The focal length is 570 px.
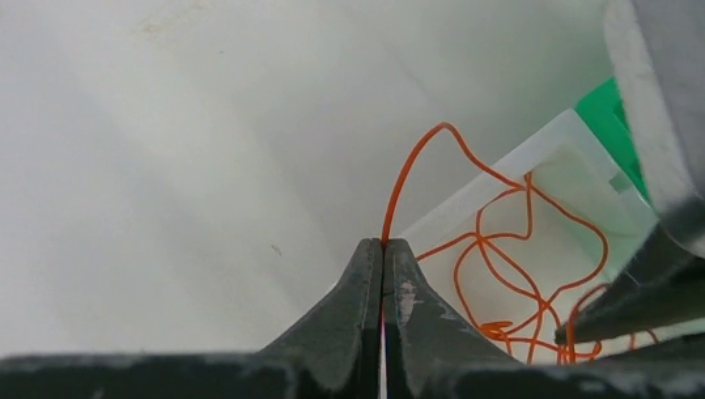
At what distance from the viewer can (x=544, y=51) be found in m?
0.29

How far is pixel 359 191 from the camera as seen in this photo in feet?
0.96

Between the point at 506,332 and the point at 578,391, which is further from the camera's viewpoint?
the point at 506,332

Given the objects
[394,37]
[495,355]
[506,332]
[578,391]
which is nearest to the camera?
[578,391]

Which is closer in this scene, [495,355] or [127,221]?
[495,355]

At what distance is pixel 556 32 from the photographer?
29.5 centimetres

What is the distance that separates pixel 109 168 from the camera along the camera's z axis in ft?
1.00

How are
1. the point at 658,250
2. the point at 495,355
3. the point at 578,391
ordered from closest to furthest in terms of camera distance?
the point at 578,391, the point at 495,355, the point at 658,250

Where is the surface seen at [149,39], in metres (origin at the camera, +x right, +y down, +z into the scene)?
(-0.109, -0.087, 0.310)

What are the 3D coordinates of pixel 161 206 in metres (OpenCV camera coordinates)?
(-0.099, 0.003, 0.301)

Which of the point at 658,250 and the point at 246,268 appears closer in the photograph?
the point at 658,250

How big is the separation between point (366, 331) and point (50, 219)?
0.27 metres

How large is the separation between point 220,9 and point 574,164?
0.670 ft

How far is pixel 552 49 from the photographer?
0.29 meters

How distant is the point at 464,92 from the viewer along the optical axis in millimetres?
295

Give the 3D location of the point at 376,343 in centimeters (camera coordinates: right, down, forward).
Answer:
(0.4, 2.1, 8.4)

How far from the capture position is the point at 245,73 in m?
0.30

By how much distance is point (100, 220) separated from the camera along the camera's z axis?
30.3 centimetres

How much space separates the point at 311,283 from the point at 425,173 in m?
0.08

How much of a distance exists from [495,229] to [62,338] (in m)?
0.23

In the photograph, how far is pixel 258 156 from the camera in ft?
0.98

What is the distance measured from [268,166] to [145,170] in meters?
0.07

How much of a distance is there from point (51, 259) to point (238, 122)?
119 mm
